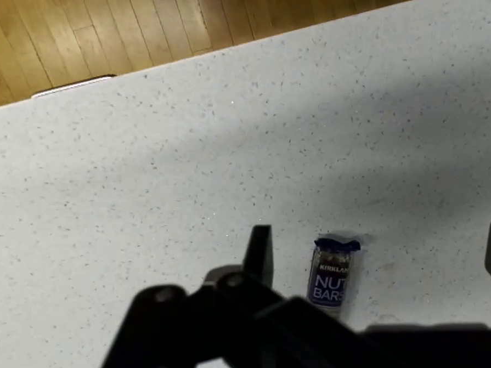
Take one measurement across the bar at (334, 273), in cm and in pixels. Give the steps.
Physical size ≈ 3.7 cm
Endpoints: (311, 266), (349, 278)
Size in the image = √((349 − 311)² + (278 − 266)²) = 40 px
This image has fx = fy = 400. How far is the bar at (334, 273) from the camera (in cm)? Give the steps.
Depth = focal length × physical size ÷ size in the image = 400 × 3.7 ÷ 40 = 37.0 cm
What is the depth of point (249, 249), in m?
0.137
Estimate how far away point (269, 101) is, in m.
0.324
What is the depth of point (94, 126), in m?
0.323
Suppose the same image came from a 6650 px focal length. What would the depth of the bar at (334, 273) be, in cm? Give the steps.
Depth = focal length × physical size ÷ size in the image = 6650 × 3.7 ÷ 40 = 615.1 cm
